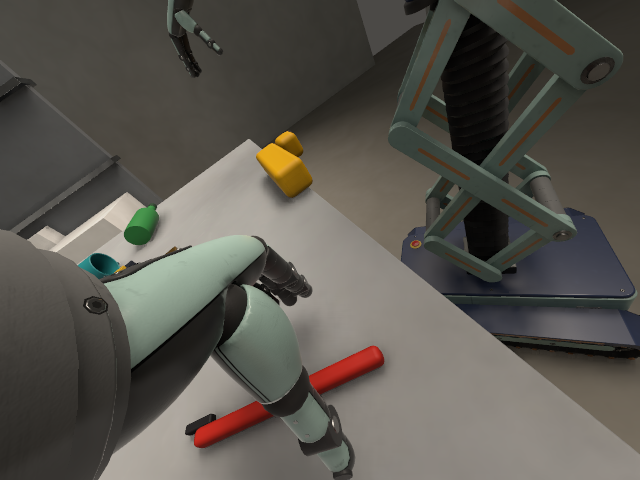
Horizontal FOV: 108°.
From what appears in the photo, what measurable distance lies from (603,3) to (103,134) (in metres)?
5.994

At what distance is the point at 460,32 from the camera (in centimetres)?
37.4

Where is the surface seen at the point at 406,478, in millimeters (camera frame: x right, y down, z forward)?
(50, 139, 136)

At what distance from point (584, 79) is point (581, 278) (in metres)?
0.608

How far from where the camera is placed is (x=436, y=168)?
529mm

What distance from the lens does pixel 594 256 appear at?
704 millimetres

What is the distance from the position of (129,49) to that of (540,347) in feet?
16.988

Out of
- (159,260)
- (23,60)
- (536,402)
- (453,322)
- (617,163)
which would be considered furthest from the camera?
(23,60)

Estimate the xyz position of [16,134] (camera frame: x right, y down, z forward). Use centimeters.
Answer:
(-281.1, -97.7, 216.5)

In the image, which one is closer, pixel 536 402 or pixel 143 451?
pixel 536 402

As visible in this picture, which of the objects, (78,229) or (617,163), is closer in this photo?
(617,163)

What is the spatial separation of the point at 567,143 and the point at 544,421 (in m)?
1.775

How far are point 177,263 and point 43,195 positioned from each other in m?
3.713

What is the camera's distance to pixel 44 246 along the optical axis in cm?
247.9

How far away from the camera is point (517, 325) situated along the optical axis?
2.418 ft

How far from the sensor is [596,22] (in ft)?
6.227

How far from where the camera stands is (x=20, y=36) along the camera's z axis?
2869mm

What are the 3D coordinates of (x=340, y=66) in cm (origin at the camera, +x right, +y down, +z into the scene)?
(38.6, -326.4, 439.7)

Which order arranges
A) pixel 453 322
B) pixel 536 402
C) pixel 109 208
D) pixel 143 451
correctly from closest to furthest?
pixel 536 402 < pixel 453 322 < pixel 143 451 < pixel 109 208

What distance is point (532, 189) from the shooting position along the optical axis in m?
0.677

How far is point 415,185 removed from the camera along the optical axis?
1629 millimetres

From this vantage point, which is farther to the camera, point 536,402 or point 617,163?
point 617,163

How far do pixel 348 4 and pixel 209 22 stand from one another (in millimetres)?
2338
